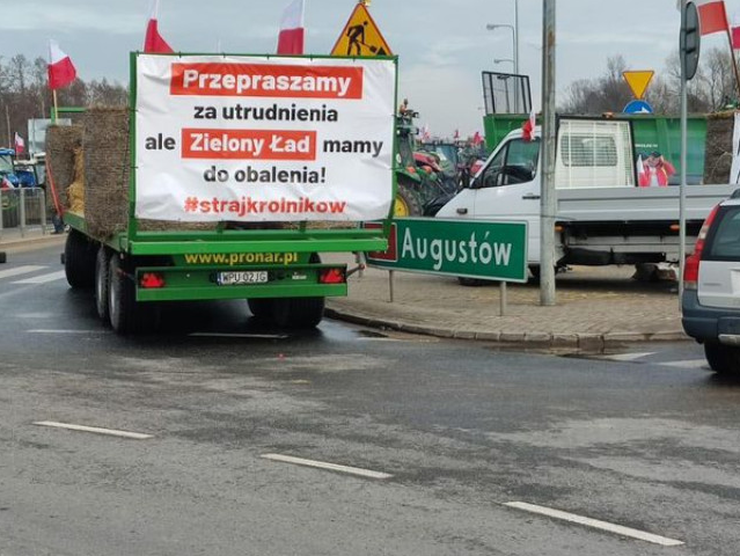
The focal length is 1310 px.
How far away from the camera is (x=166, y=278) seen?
13.3m

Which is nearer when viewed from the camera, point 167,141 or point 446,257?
point 167,141

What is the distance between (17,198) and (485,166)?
17.5 metres

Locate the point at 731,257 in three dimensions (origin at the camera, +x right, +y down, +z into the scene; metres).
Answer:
(2.95, -0.17, 10.95)

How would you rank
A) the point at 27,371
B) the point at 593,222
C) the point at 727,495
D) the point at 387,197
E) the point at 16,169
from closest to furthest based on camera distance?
1. the point at 727,495
2. the point at 27,371
3. the point at 387,197
4. the point at 593,222
5. the point at 16,169

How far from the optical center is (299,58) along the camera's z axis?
535 inches

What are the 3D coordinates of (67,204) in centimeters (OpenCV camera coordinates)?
(-428, -104, 1839)

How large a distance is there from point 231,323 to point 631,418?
277 inches

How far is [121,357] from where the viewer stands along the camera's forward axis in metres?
12.5

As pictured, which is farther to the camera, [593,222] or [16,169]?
[16,169]

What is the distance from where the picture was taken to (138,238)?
13034 millimetres

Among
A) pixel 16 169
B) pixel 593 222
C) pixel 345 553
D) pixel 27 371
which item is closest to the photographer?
pixel 345 553

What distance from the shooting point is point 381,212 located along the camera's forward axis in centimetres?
1412

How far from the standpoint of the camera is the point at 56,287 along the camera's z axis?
64.5 ft

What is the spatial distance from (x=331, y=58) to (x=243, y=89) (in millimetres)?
996

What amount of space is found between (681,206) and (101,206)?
20.6 ft

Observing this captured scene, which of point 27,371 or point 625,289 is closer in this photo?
point 27,371

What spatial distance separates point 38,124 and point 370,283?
38115 mm

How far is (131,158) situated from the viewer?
13008 mm

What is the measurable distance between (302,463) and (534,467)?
1336 millimetres

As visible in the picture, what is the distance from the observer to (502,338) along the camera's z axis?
1386 cm

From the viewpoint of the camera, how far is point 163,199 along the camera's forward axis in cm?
1315

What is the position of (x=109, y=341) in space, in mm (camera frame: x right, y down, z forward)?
(-2754, 668, 13758)
